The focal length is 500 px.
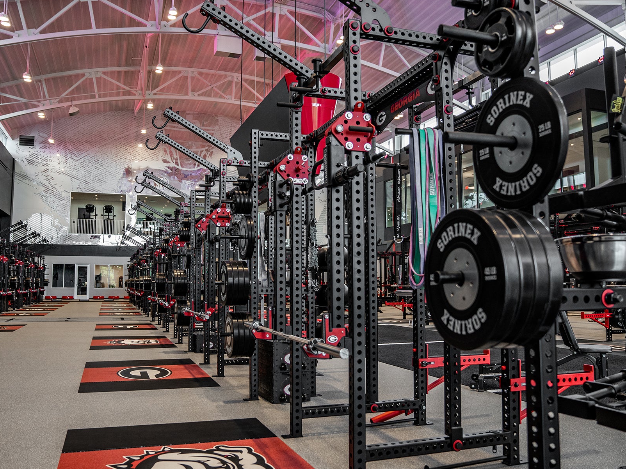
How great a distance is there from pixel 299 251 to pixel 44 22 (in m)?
13.3

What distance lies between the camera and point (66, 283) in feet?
76.0

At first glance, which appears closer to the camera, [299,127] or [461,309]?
[461,309]

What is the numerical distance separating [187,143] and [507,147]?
22732mm

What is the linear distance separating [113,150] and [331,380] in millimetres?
20442

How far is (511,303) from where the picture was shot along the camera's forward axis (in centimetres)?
142

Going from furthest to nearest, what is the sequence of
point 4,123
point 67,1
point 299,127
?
point 4,123, point 67,1, point 299,127

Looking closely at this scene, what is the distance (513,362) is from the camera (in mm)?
2772

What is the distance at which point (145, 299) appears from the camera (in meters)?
15.5

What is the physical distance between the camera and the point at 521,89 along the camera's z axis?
166 cm

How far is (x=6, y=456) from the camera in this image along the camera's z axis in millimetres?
2655

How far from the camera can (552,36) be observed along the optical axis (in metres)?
12.9

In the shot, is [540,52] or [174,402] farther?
[540,52]

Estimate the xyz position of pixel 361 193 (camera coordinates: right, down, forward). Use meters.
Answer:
(0.26, -0.21, 2.64)

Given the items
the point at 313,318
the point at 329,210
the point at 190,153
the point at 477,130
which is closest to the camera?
the point at 477,130

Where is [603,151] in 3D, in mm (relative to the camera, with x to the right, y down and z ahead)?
(7259, -2093, 12743)

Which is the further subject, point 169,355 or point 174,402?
point 169,355

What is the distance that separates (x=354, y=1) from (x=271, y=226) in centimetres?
197

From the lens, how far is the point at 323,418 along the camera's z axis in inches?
146

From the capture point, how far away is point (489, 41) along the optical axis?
177 cm

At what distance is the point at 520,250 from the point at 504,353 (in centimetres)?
152

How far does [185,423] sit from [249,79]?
1561 cm

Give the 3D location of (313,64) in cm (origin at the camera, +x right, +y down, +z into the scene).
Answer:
(0, -113, 331)
